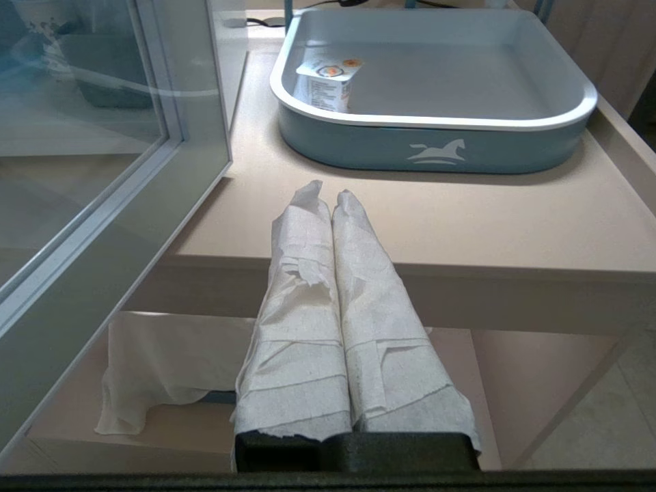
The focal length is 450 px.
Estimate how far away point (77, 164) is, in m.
0.49
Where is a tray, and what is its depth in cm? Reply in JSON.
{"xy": [472, 94], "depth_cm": 59.0}
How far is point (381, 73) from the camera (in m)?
0.64
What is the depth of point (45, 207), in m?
0.45
